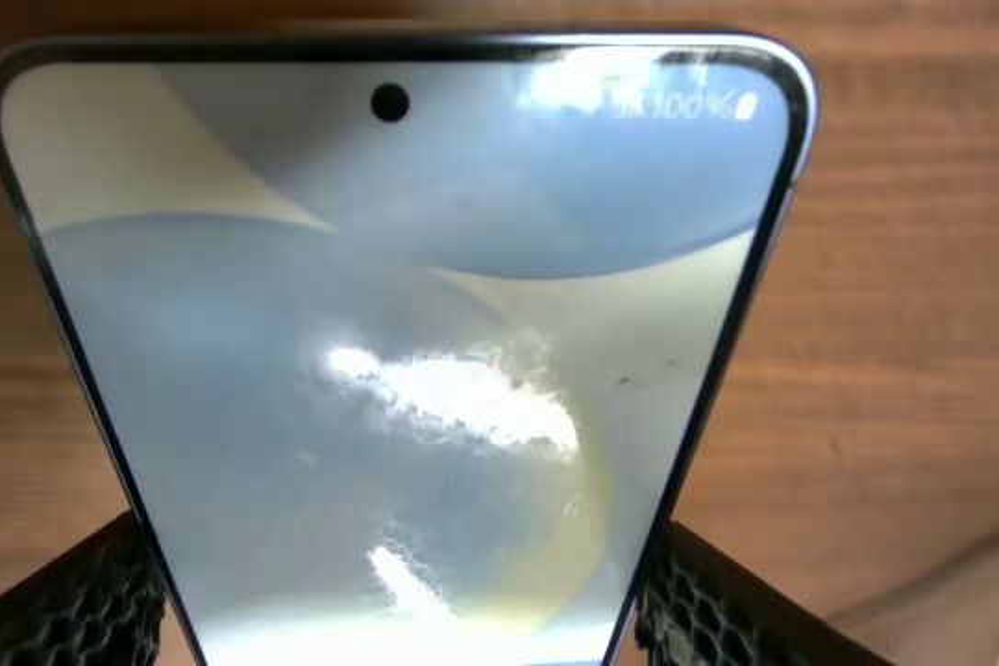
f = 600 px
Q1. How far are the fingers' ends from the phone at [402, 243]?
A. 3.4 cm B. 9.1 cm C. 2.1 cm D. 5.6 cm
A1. D

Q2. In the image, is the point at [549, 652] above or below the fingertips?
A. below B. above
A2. A

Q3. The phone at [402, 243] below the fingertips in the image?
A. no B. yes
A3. A

